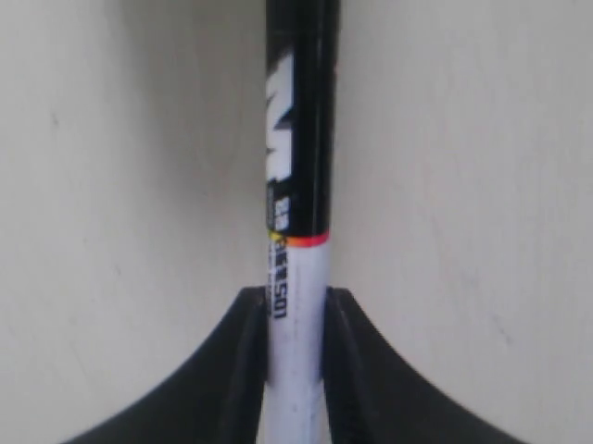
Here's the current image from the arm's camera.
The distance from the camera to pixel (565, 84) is 12.1 centimetres.
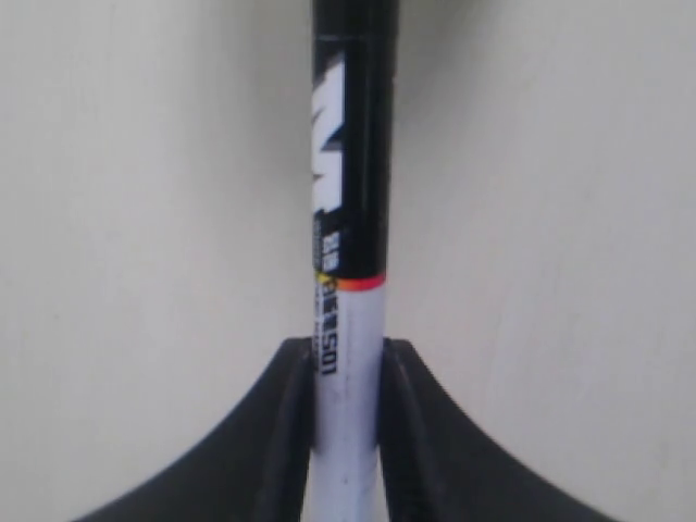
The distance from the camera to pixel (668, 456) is 14.9 centimetres.
